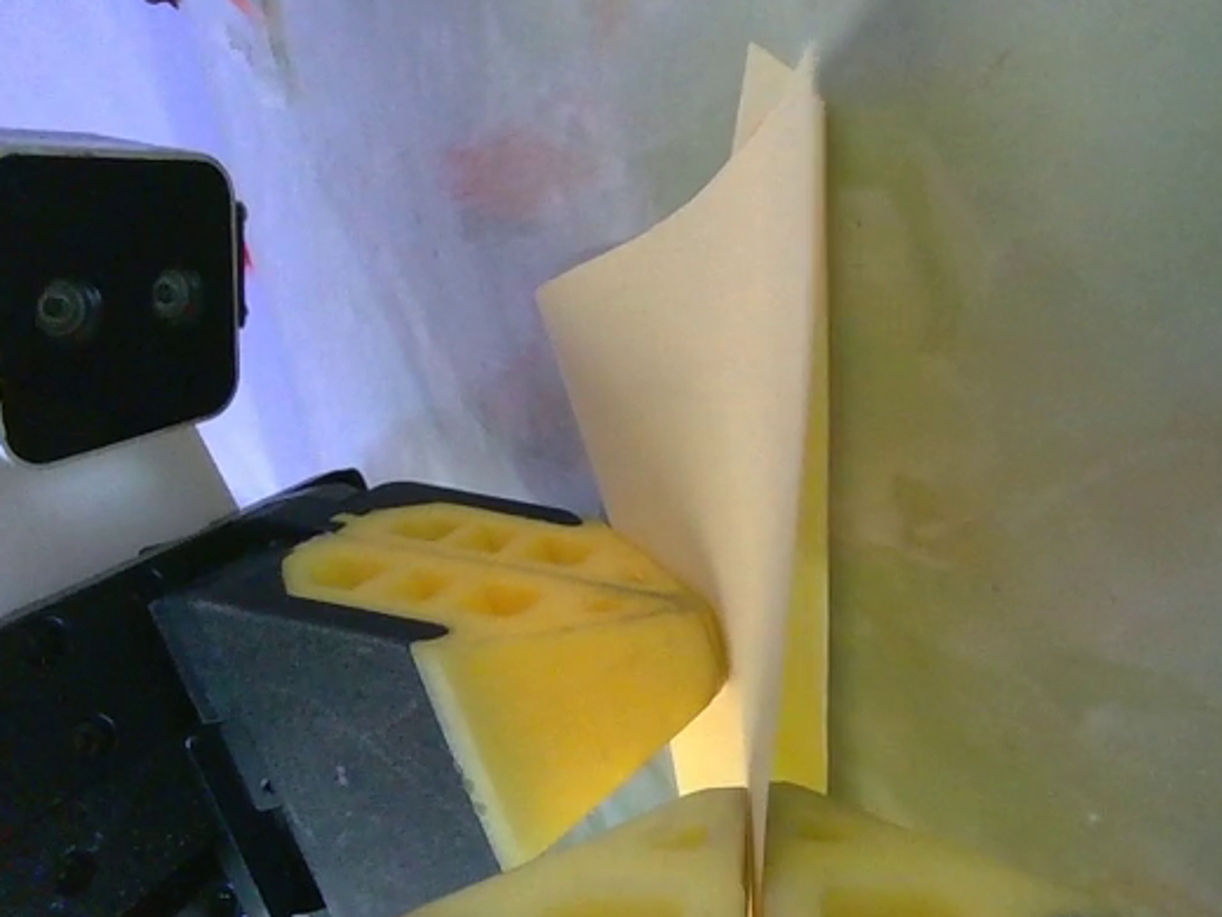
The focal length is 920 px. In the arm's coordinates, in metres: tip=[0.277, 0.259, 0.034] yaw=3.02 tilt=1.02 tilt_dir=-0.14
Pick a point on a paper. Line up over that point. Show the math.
Paper: at (682, 332)
Where the gripper would land: (912, 747)
Gap right in the image: about -0.043 m
Gap up in the image: about 0.039 m
Image right, in the arm's axes = (cos(yaw), sin(yaw)) = (cos(3.02), sin(3.02)) = (-0.993, 0.121)
Image up, in the arm's axes = (-sin(yaw), cos(yaw)) = (-0.121, -0.993)
Move = gap right * image right + gap up * image up = -0.043 * (-0.993, 0.121) + 0.039 * (-0.121, -0.993) = (0.038, -0.044) m
Goal = tip + move = (0.277, 0.259) + (0.038, -0.044) = (0.315, 0.215) m
Distance to move = sqrt(0.038^2 + (-0.044)^2) = 0.058 m
Lined up before moving (within 0.02 m)? 0.058 >= 0.02, so no
